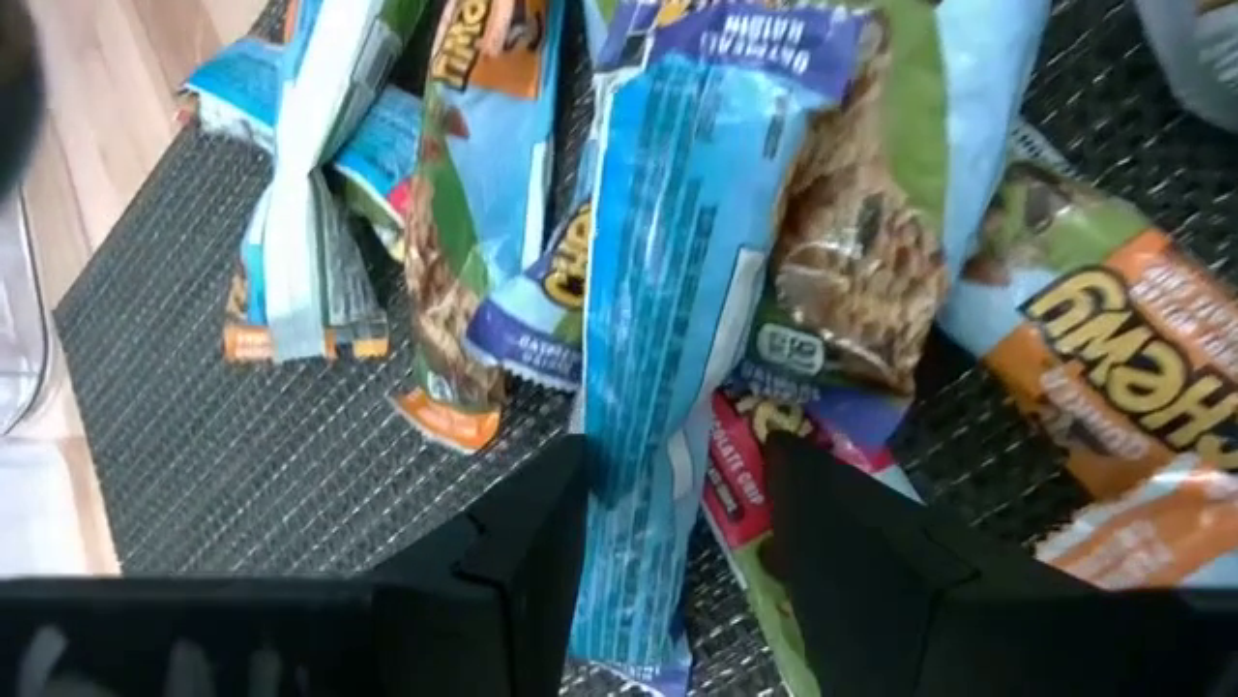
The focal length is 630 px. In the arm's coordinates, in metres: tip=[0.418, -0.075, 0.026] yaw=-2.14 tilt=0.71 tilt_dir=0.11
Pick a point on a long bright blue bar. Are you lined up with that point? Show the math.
Long bright blue bar: pixel (666, 332)
Going straight down, the gripper lands at: (681, 465)
Error right in the image ≈ 0.008 m (measured in the arm's xy plane; from this camera angle, the point appears left of the landing spot)
Error up in the image ≈ 0.018 m
Image right, in the arm's axes = (cos(yaw), sin(yaw)) = (cos(-2.14), sin(-2.14)) = (-0.539, -0.842)
Image up, in the arm's axes = (-sin(yaw), cos(yaw)) = (0.842, -0.539)
Move = error right × image right + error up × image up = 0.008 × (-0.539, -0.842) + 0.018 × (0.842, -0.539) = (0.011, -0.016) m
Goal = tip + move = (0.418, -0.075) + (0.011, -0.016) = (0.429, -0.091) m
Length of the move = √(0.011² + (-0.016)²) = 0.019 m
Lined up (within 0.02 m)? 0.019 < 0.02, so yes
